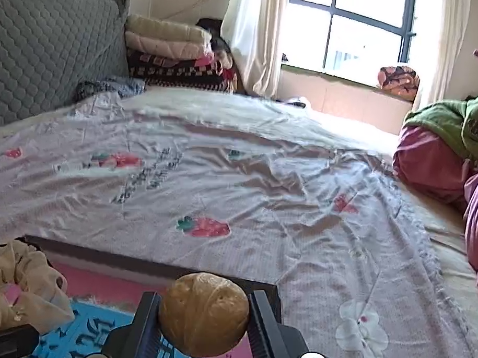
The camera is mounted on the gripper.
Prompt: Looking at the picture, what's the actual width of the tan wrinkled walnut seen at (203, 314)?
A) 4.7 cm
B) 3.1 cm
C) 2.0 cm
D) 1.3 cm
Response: B) 3.1 cm

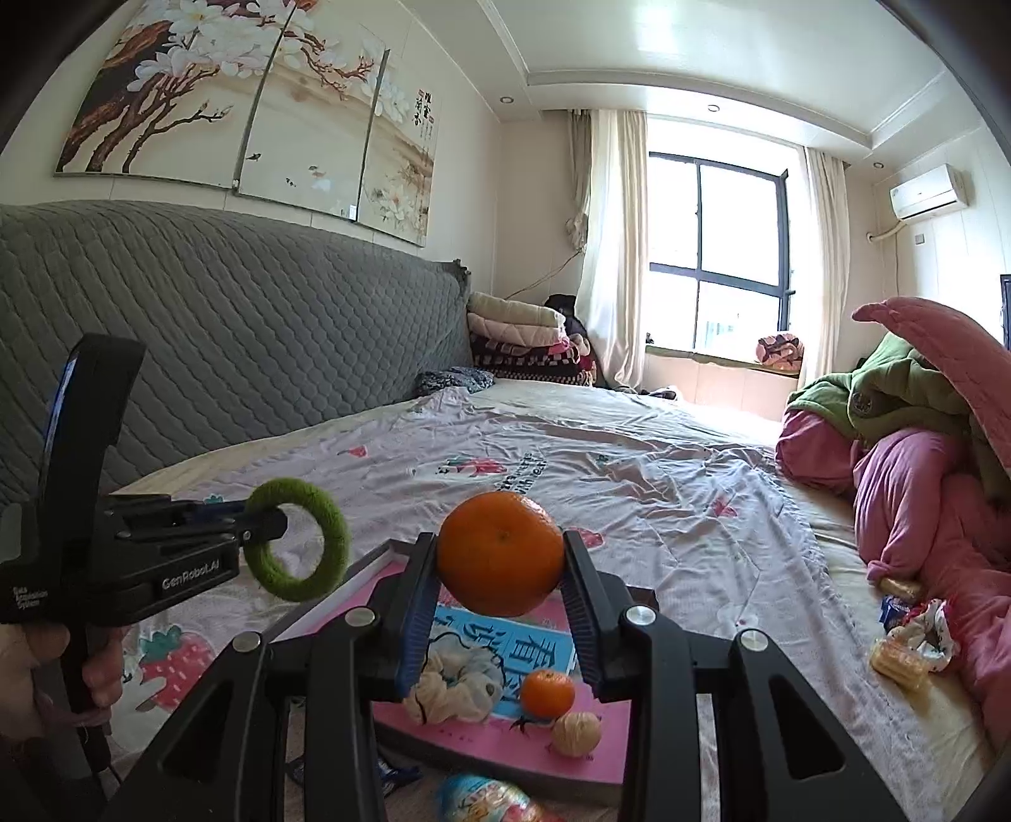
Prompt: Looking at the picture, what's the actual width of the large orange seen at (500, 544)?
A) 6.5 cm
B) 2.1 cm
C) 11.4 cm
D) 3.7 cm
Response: D) 3.7 cm

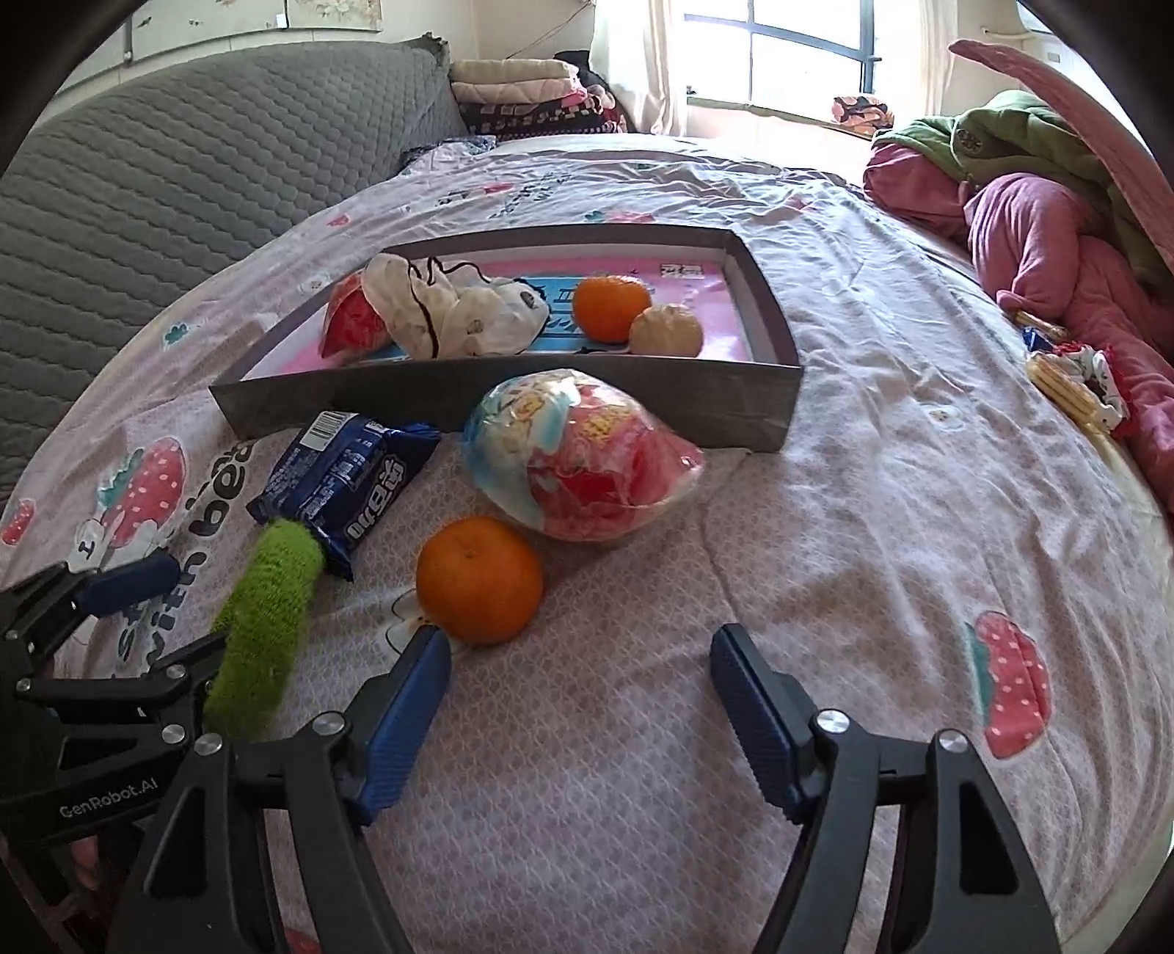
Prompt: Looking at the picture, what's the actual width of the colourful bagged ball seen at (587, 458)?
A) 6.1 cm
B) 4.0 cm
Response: A) 6.1 cm

